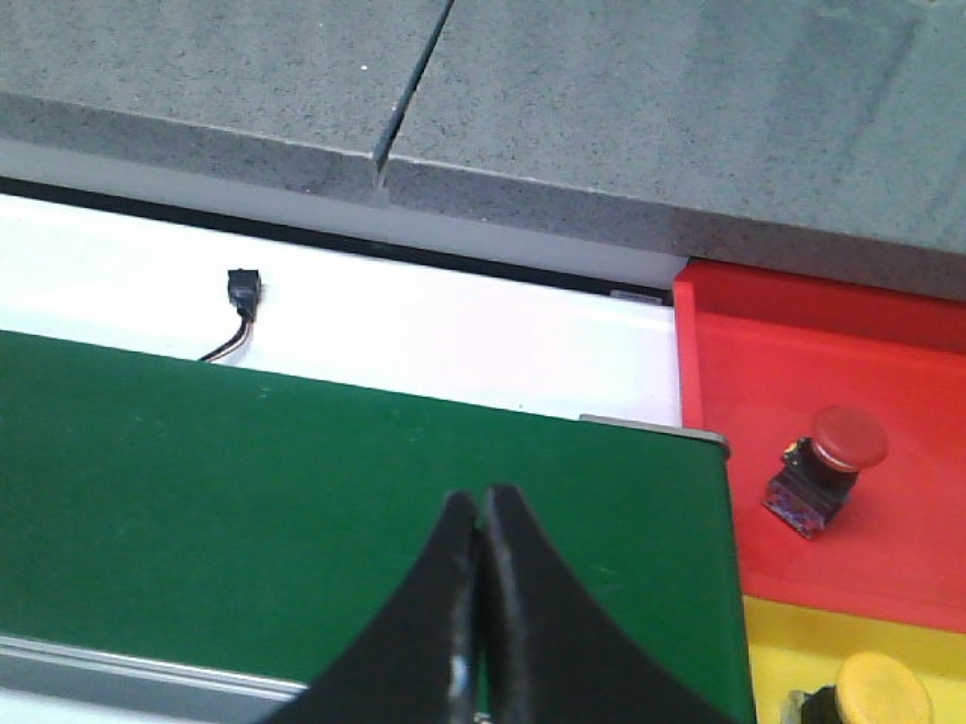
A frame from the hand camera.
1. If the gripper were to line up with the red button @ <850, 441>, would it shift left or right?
right
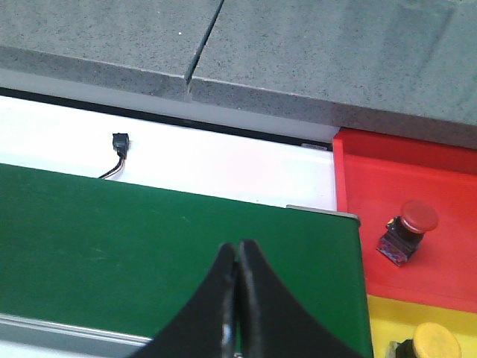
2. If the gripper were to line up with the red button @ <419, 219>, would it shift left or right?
right
